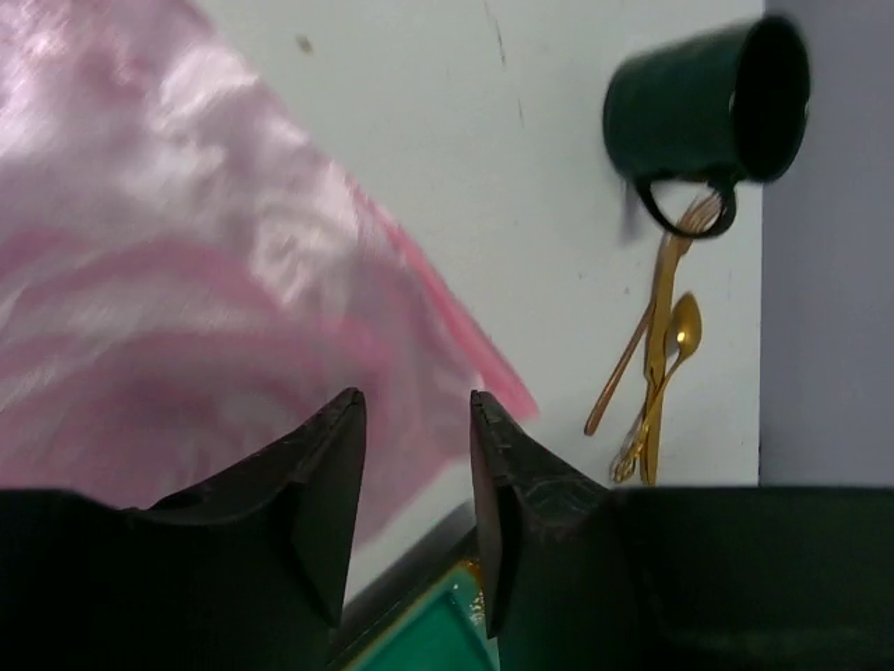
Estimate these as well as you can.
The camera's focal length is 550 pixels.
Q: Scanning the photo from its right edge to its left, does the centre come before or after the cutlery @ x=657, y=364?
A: after
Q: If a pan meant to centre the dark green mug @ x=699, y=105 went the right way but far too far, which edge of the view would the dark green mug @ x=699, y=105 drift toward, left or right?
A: left
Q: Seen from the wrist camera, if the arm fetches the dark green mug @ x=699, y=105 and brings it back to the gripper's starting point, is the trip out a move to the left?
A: no
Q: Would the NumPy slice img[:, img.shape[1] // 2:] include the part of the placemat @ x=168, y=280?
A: no
